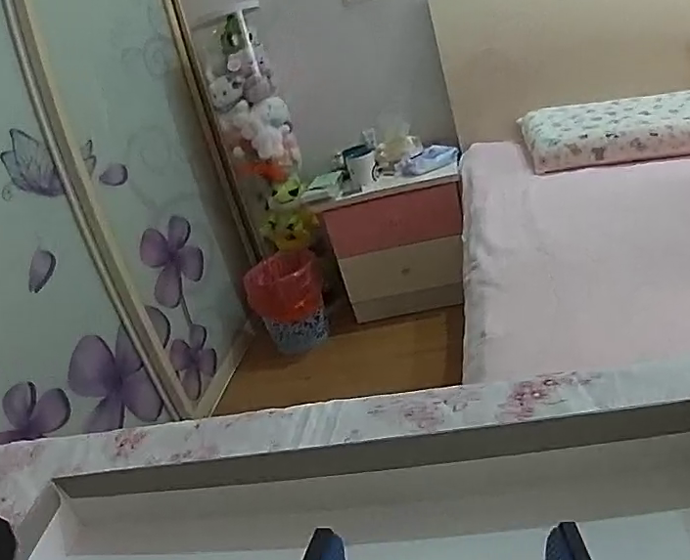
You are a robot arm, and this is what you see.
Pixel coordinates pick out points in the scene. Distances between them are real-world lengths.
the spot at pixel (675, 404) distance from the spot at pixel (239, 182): 2.03 metres
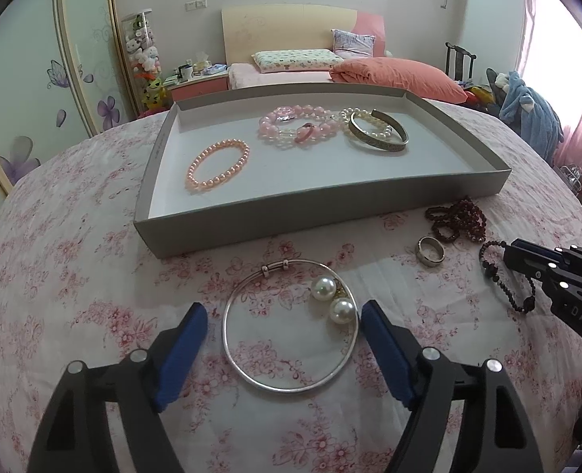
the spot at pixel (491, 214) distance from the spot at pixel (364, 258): 0.15 metres
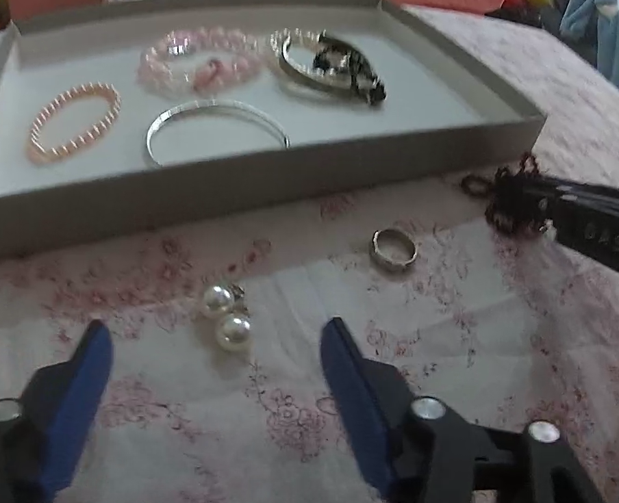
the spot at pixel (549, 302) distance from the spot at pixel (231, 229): 0.16 metres
